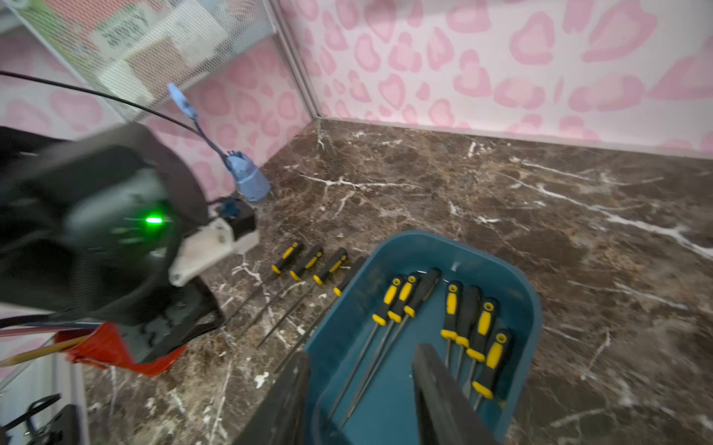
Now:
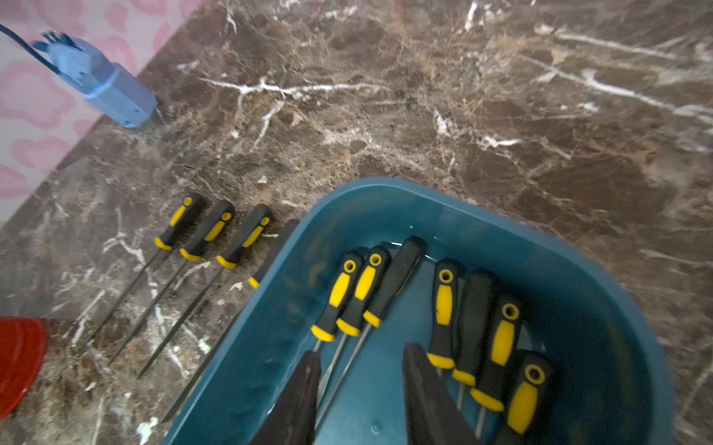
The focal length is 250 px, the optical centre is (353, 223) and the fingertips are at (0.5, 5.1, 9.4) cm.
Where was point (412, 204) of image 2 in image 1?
[433, 245]
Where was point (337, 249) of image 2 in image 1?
[388, 273]
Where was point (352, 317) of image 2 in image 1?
[397, 310]
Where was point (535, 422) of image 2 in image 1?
[501, 363]
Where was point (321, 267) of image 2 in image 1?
[380, 281]
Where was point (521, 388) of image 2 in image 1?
[493, 345]
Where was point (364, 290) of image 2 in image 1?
[405, 295]
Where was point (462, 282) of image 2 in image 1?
[462, 292]
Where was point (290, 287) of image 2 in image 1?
[358, 295]
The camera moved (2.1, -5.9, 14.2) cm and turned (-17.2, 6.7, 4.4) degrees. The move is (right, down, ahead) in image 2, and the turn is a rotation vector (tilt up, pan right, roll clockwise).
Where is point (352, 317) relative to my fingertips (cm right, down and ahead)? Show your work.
In image 1: (397, 310)
Lens distortion: small
Without the rotation = (397, 310) rotated by (17.2, -6.7, -4.4) degrees = (369, 229)
Parallax in y = 229 - 317 = -88 px
Pixels from centre = 229 - 223 = 6 px
Depth = (focal length · move down - pixels from centre · move ahead) / parallax = (250 · (-5.9) - 6 · 14.2) / (-88) = (-1475 - 85.2) / (-88) = -1560.2 / (-88) = 17.7 cm
Right of the camera ≈ -0.1 cm
Down from the camera ≈ 6.3 cm
Offset = (right, down, depth) - fingertips = (-0.1, 6.3, 17.7) - (0.5, 5.1, 9.4) = (-0.6, 1.2, 8.3) cm
Would the fingertips close on that exact spot? no
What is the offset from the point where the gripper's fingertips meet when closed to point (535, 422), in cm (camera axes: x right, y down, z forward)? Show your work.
In image 1: (501, 363)
Lens distortion: small
Without the rotation = (501, 363) rotated by (17.2, -6.7, -4.4) degrees = (458, 263)
Parallax in y = 263 - 422 = -159 px
Pixels from centre = 263 - 223 = 40 px
Depth = (focal length · move down - pixels from centre · move ahead) / parallax = (250 · (-5.9) - 40 · 14.2) / (-159) = (-1475 - 568) / (-159) = -2043 / (-159) = 12.8 cm
Right of the camera ≈ 9.3 cm
Down from the camera ≈ 9.6 cm
Offset = (right, down, depth) - fingertips = (9.3, 9.6, 12.8) - (0.5, 5.1, 9.4) = (8.8, 4.5, 3.4) cm
Would the fingertips close on that exact spot? no
